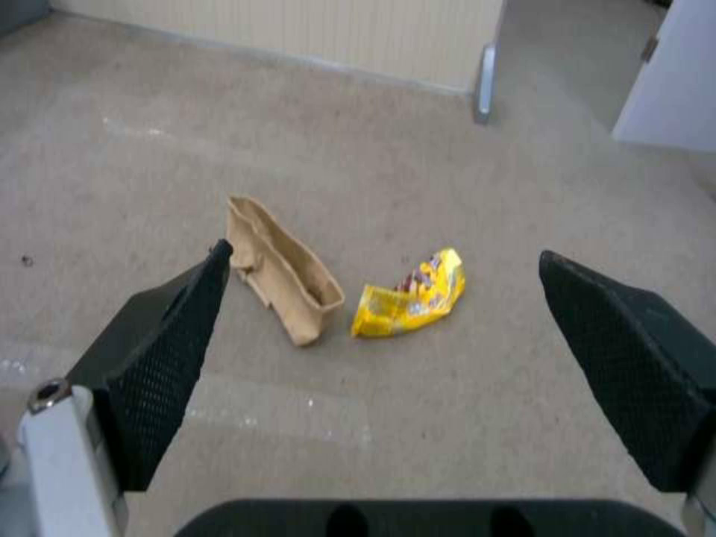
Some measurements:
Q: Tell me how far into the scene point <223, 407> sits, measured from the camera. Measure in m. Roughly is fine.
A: Approx. 0.41 metres
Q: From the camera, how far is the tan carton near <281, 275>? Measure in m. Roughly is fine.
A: Approx. 0.49 metres
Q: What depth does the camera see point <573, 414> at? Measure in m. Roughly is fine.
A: Approx. 0.47 metres
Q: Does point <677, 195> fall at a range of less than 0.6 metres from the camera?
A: No
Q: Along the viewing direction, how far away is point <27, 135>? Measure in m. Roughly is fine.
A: Approx. 0.68 metres
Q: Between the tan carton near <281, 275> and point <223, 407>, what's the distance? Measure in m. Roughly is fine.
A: Approx. 0.14 metres
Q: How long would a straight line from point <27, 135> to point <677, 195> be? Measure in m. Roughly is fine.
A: Approx. 1.39 metres
